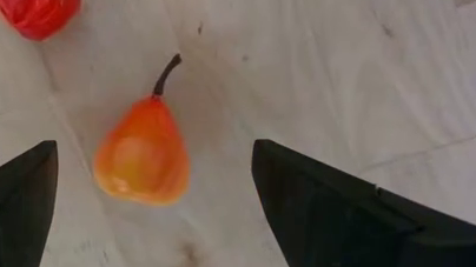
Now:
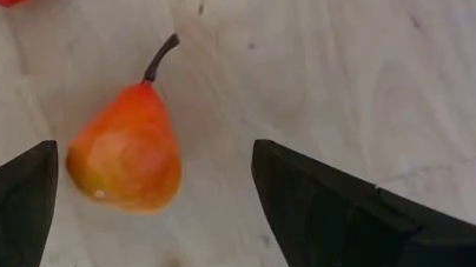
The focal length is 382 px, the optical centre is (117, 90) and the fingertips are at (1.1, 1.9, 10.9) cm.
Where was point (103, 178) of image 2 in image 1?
[123, 176]
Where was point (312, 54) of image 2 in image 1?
[299, 62]
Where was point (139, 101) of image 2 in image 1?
[150, 112]
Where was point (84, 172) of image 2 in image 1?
[108, 172]
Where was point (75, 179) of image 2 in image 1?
[101, 178]
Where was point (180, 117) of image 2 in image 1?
[187, 122]
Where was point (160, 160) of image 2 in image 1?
[170, 160]
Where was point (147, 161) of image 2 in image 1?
[159, 162]
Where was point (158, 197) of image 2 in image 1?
[170, 191]
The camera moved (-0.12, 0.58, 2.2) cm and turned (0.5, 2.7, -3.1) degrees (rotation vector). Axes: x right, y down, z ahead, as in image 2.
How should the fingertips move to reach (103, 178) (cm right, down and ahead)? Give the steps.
Same point in image 1: (123, 176)
Lens distortion: small
Without the rotation = (123, 176) rotated by (-0.5, -2.7, 3.1) degrees = (100, 179)
Shift in x = 100 - 103 = -3 px, too small to triangulate
Depth ~ 10.1 cm
Right of the camera = (x - centre x) * depth / focal length = (103 - 117) * 10.1 / 382 = -0.4 cm
Down from the camera = (y - centre y) * depth / focal length = (178 - 90) * 10.1 / 382 = 2.3 cm
Offset = (right, down, depth) - fingertips = (-0.4, 2.3, 10.1) - (1.1, 1.9, 10.9) = (-1.5, 0.4, -0.8) cm
Between the fingers? yes
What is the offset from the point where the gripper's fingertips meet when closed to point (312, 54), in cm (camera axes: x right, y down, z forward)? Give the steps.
Same point in image 1: (299, 62)
Lens distortion: small
Without the rotation = (299, 62) rotated by (-0.5, -2.7, 3.1) degrees = (278, 75)
Shift in x = 278 - 312 = -34 px
Pixels from centre = 278 - 117 = 161 px
Depth = (focal length * move right - pixels from centre * move ahead) / shift = (382 * (-0.12) - 161 * 2.2) / (-34) = (-45.84 - 354.2) / (-34) = -400.04 / (-34) = 11.8 cm
Right of the camera = (x - centre x) * depth / focal length = (312 - 117) * 11.8 / 382 = 6.0 cm
Down from the camera = (y - centre y) * depth / focal length = (54 - 90) * 11.8 / 382 = -1.1 cm
Offset = (right, down, depth) - fingertips = (6.0, -1.1, 11.8) - (1.1, 1.9, 10.9) = (4.9, -3.0, 0.9) cm
Between the fingers? no
